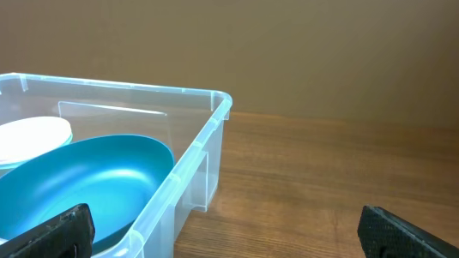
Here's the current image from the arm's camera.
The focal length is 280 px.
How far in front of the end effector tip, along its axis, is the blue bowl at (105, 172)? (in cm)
23.6 cm
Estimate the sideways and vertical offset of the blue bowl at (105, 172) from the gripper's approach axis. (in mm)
175 mm left, then 154 mm down
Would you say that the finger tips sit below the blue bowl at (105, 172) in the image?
yes
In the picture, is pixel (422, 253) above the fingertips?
no
